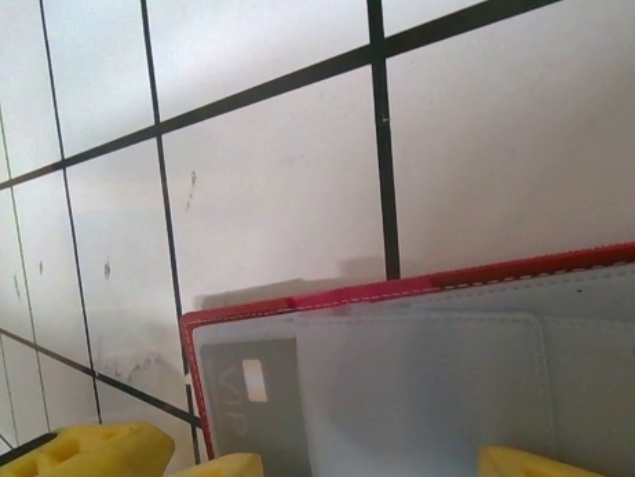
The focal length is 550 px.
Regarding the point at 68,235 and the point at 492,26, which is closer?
the point at 492,26

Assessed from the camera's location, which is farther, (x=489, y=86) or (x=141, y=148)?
(x=141, y=148)

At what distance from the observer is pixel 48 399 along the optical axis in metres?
0.338

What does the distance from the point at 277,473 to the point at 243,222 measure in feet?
0.223

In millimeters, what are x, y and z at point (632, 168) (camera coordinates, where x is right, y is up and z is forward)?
(45, 10, 76)

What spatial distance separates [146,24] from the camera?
0.185 meters

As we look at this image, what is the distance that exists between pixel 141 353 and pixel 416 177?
0.156m

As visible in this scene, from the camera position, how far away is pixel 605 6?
0.254 ft

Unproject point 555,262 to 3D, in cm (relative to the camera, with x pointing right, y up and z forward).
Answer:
(3.8, -0.4, 8.4)

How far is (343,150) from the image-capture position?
12.1cm

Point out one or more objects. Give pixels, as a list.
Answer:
- clear leaf (400, 411)

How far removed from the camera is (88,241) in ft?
0.819

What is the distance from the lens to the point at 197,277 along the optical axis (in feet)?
0.582

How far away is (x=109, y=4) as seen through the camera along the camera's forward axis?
20.5 cm

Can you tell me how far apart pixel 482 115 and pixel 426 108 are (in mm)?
12

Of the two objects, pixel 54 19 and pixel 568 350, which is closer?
pixel 568 350

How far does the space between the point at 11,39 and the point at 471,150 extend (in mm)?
290

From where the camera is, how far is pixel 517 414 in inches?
3.46
